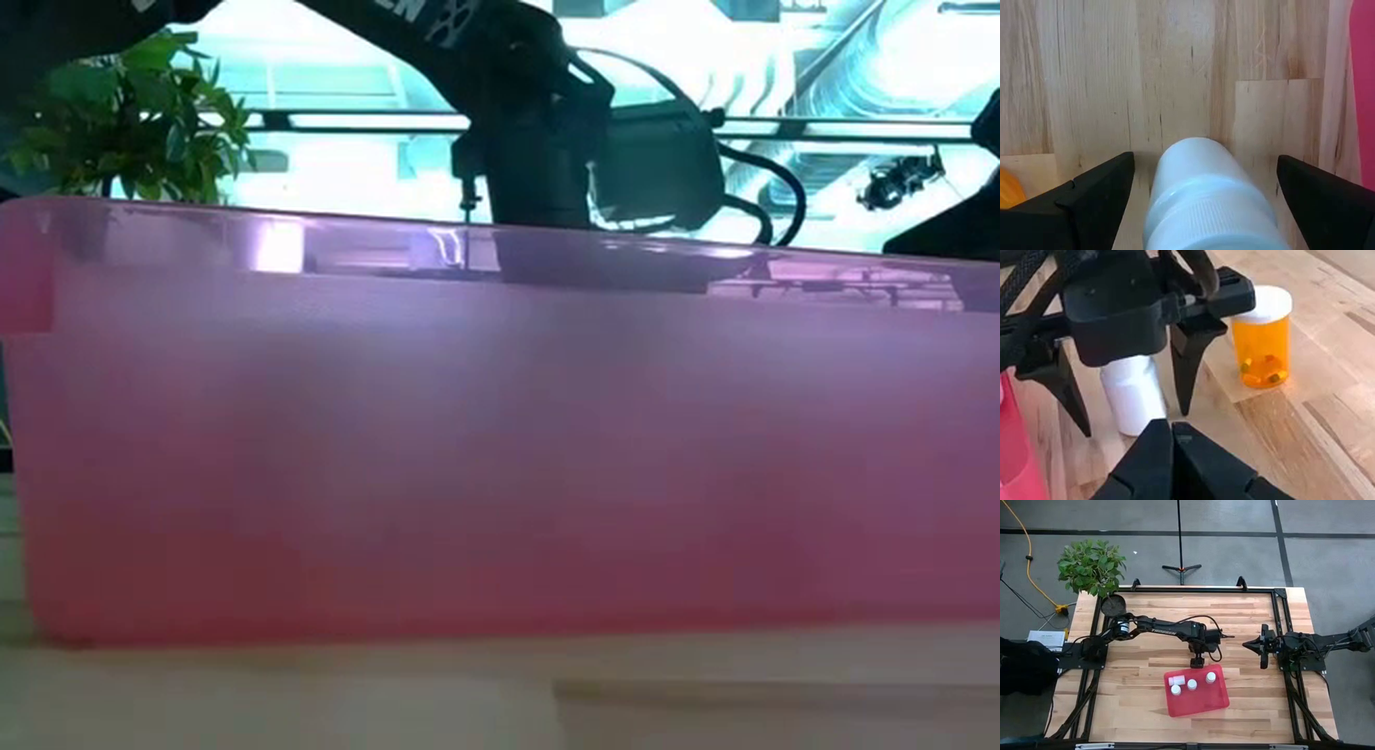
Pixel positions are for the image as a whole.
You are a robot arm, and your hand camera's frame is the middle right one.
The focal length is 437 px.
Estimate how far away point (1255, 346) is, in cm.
31.4
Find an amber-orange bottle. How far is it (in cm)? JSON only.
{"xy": [1263, 333], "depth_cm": 30.4}
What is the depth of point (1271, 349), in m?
0.31
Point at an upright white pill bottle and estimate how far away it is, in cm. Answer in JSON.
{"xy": [1132, 392], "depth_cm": 29.8}
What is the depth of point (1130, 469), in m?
0.08
